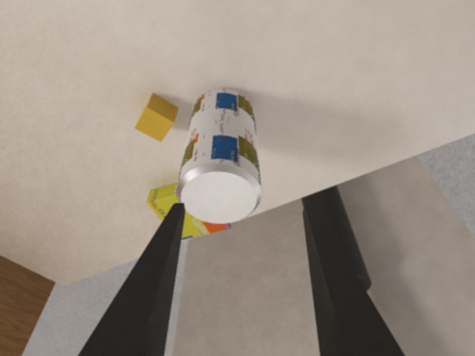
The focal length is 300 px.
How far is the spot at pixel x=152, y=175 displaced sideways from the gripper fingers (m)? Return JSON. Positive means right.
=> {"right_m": -0.116}
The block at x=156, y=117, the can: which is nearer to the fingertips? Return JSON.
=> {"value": "can"}
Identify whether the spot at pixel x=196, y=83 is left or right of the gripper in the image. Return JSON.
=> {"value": "left"}
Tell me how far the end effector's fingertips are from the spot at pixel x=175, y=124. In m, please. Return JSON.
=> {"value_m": 0.205}
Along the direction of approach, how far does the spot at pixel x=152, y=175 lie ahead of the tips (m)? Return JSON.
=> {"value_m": 0.179}
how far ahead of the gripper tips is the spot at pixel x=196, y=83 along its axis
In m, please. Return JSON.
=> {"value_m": 0.179}
